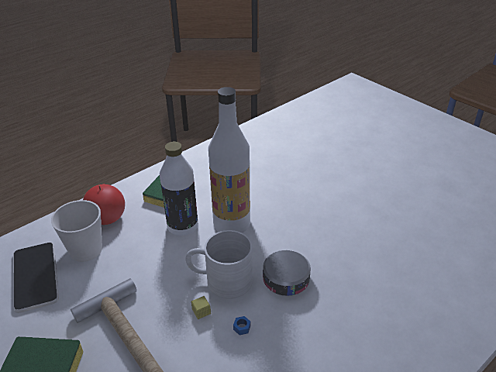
How much distance lies between the hammer located at [118, 322] and the surface at [173, 15], point to point? No need to be exact. Tell me briefly.
Looks like 1903 mm.

How far does the bottle located at [229, 168] lie from the point of view of this shot? No need to be exact. Answer in a sentence.
The depth is 921 mm.

Kindly provide the distance between the cube located at [201, 307] and the bottle located at [229, 168]. No need to be exact. Answer in a sentence.
My estimate is 247 mm.

In the actual world, the mug located at [222, 273] is how far from the surface at [48, 287]? No need to be exact. Tell me briefly.
About 319 mm, straight-line.

So how far away from us is the hammer located at [118, 322] in this picture? No need to be exact. Tell me briefly.
Depth: 834 mm.

Let me know the depth of the mug located at [222, 273]. No need to be exact. Tell me briefly.
About 861 mm from the camera.

quick q: the surface at [301, 197] under 2600 mm from the cam?
Yes

